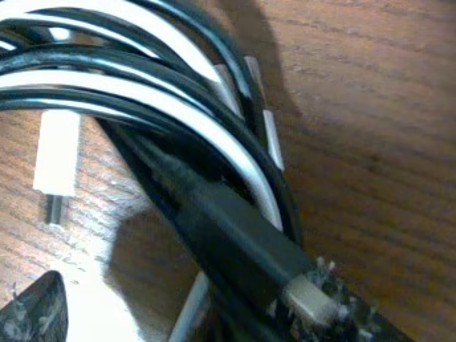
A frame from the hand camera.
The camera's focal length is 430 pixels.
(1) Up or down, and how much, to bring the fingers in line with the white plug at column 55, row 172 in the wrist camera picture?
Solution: For the arm to point straight at the white plug at column 55, row 172, its up/down shift in the gripper's own frame is 2.2 cm up.
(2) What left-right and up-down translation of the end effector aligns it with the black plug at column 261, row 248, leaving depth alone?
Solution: The in-plane displacement between the gripper axis and the black plug at column 261, row 248 amounts to 1.5 cm right and 3.0 cm up.
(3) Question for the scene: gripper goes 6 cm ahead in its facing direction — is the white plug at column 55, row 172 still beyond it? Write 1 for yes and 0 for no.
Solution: 0
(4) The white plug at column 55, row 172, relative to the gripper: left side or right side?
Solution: To center on the white plug at column 55, row 172, the arm must translate left.
